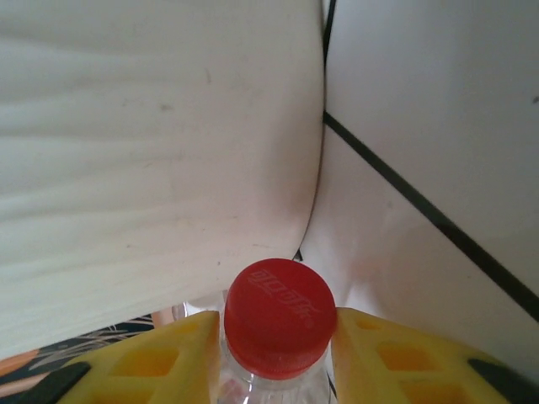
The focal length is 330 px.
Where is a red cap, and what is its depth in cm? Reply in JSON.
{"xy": [280, 309], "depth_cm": 8.7}
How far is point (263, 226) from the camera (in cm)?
12.0
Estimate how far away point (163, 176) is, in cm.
9.3
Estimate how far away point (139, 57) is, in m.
0.079
